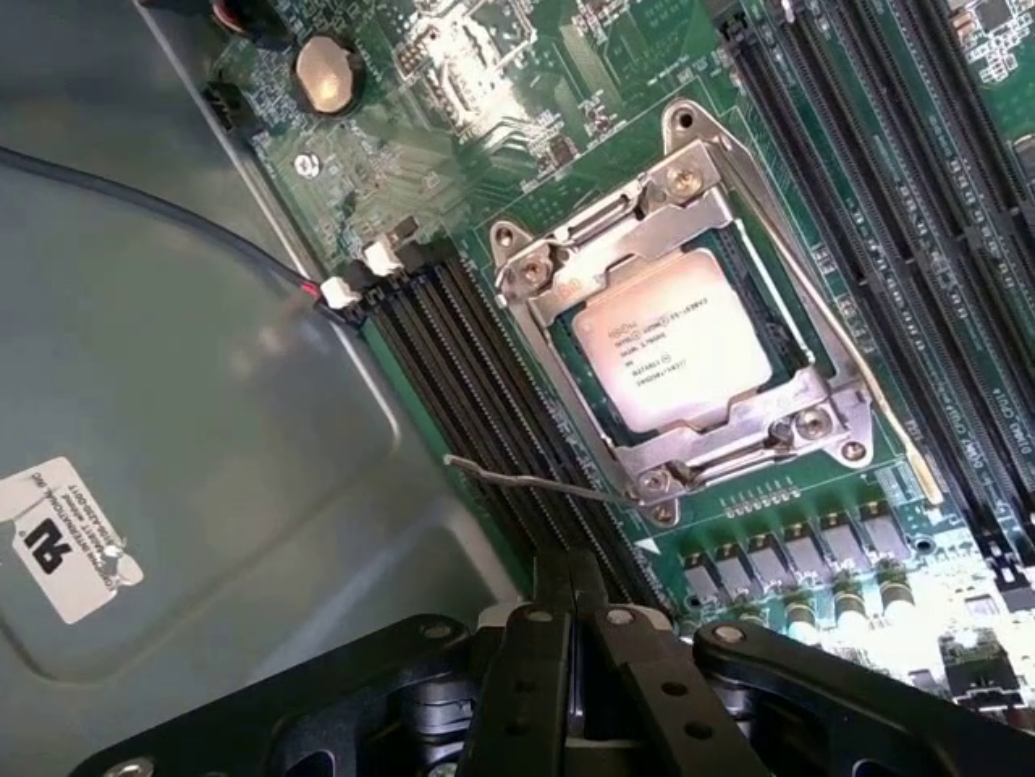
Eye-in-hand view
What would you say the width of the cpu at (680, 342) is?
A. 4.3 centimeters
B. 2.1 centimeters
A
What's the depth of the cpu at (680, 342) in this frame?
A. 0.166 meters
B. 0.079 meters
A
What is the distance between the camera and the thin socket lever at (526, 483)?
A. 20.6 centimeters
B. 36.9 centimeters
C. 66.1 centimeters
A
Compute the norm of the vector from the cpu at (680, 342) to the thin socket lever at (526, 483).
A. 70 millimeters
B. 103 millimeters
A
